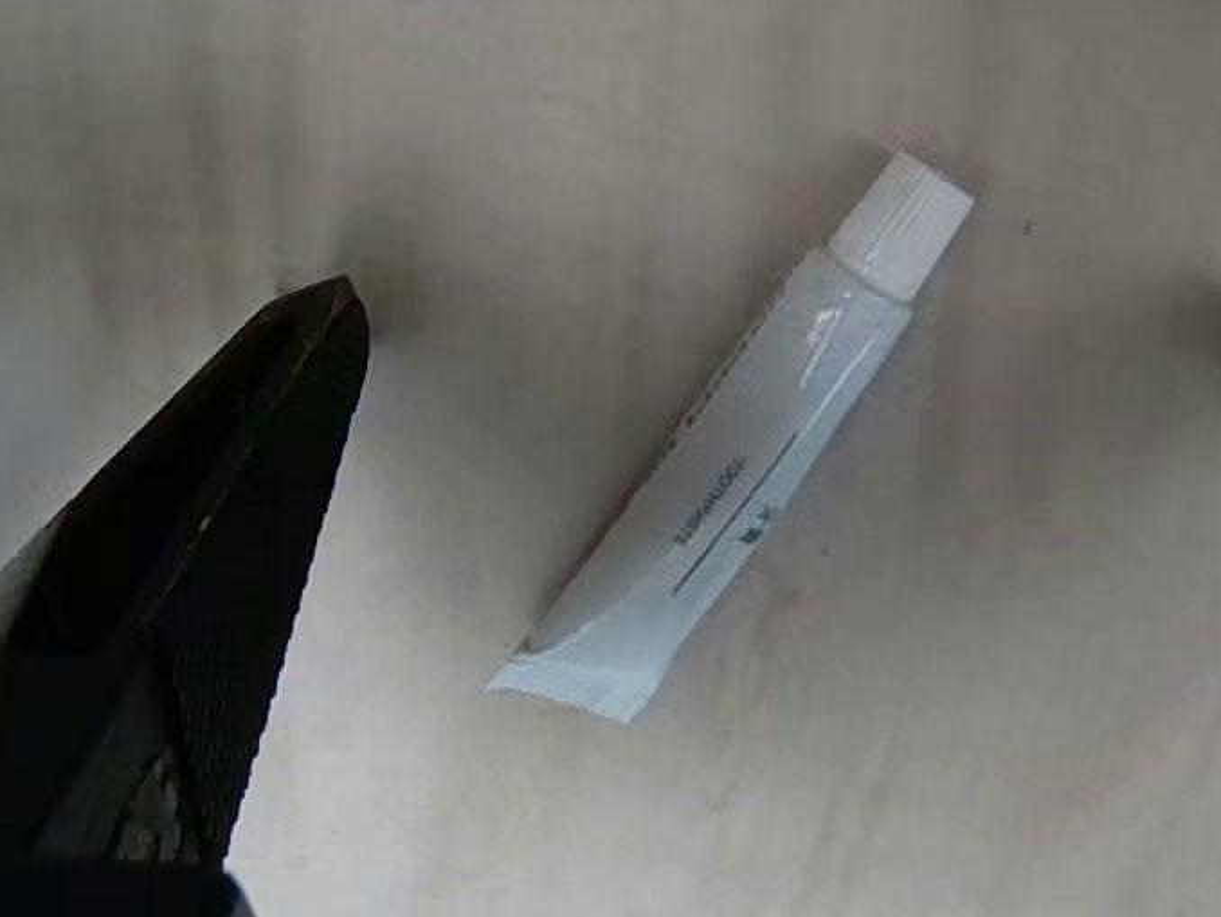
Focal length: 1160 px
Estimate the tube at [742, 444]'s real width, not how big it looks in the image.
about 0.015 metres
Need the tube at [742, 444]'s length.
about 0.078 metres
